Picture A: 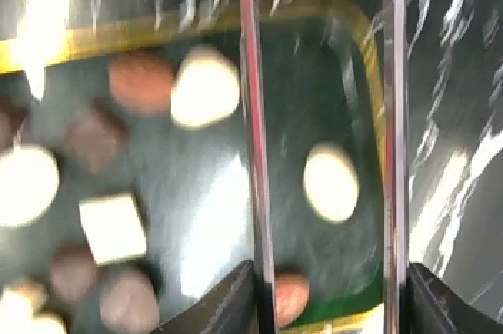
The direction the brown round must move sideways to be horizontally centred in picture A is right.
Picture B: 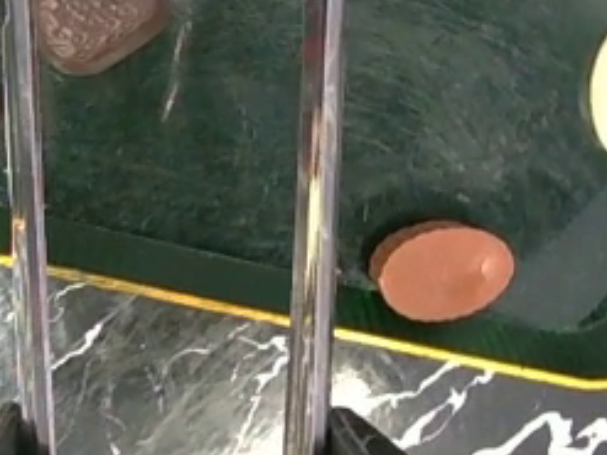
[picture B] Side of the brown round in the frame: right.
